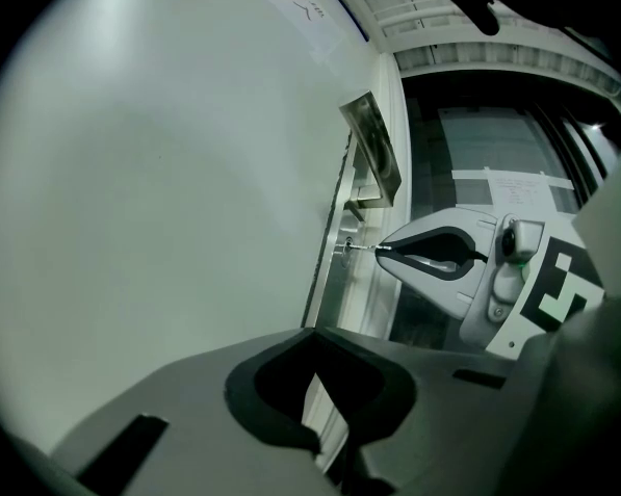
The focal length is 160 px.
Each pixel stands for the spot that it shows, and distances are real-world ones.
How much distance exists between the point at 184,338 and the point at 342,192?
19.8 centimetres

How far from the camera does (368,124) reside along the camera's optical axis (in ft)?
0.310

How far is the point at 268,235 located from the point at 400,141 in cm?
39.6

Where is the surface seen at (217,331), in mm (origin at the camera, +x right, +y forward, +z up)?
(-63, 90, -56)

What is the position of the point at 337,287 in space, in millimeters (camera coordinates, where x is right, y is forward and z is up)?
(31, 178, -46)

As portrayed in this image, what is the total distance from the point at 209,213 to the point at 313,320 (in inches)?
5.23

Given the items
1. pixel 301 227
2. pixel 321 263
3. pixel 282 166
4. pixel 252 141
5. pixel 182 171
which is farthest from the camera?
pixel 321 263

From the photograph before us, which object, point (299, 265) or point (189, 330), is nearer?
point (189, 330)

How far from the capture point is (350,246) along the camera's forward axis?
187 mm

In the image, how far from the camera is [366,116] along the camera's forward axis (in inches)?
3.51

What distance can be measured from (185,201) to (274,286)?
8.7cm

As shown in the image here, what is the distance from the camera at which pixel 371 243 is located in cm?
22.1

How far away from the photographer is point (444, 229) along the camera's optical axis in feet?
0.375

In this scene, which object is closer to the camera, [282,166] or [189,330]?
[189,330]

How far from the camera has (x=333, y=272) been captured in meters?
0.168

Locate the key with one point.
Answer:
(360, 248)

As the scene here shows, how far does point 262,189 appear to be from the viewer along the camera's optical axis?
110 millimetres

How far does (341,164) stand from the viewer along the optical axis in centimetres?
18.9
